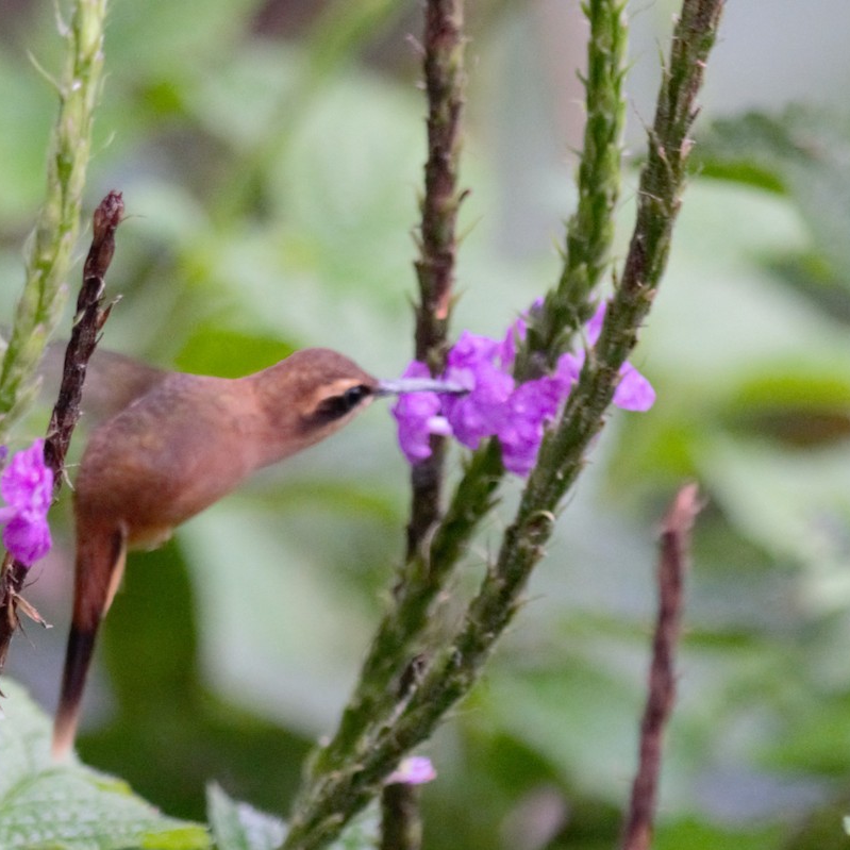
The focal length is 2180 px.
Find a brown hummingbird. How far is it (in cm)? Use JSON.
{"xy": [189, 467], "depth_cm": 30.8}
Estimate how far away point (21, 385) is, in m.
0.261
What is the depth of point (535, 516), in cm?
28.4
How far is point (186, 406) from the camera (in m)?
0.308
